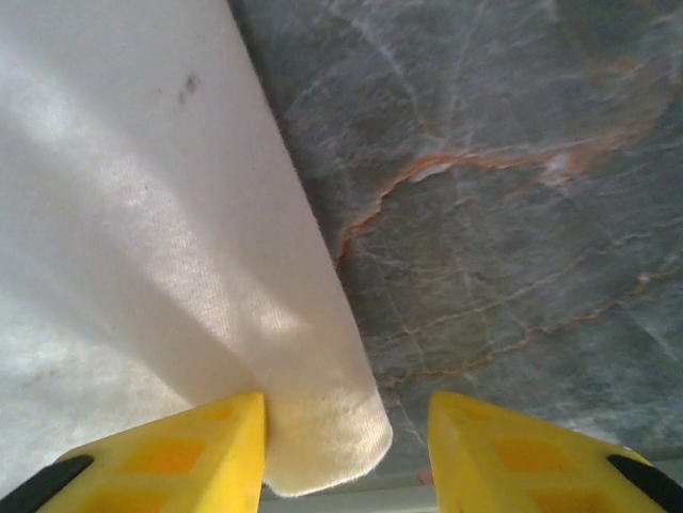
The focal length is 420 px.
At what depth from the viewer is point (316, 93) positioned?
0.074m

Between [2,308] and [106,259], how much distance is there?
30 mm

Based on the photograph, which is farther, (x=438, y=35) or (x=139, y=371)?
(x=139, y=371)

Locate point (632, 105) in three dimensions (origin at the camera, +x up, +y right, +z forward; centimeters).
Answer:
(2.6, 5.1, 7.3)

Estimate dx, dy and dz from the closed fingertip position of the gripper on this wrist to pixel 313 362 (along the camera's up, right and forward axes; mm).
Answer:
(11, -8, 0)

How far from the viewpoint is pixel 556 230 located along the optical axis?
0.082 m

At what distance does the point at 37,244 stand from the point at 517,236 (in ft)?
0.317

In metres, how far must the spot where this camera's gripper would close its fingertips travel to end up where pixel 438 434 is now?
0.021

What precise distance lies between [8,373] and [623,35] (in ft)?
0.481

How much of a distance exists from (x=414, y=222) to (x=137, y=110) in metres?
0.056

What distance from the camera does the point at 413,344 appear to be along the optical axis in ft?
0.308

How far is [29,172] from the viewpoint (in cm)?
7.9

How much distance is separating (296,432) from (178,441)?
35 mm

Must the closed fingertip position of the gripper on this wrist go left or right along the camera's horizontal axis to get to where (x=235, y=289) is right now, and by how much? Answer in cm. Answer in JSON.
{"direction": "left", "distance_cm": 2.3}

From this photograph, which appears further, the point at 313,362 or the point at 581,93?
the point at 313,362

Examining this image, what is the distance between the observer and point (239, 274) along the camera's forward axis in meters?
0.085

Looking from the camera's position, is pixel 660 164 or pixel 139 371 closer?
pixel 660 164

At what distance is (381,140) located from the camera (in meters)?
0.077

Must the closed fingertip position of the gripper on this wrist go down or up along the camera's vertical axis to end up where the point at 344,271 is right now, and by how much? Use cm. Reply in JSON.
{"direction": "up", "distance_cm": 3.1}

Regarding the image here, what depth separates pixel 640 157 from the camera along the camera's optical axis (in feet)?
0.251

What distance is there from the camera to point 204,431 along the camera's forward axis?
7.3 cm

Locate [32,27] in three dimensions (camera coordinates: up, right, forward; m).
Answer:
(0.038, -0.053, 0.070)

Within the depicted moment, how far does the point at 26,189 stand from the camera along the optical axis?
8.0cm

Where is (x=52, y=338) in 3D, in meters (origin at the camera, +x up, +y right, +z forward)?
(-0.020, -0.068, 0.096)

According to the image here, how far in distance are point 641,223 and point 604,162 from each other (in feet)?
0.050
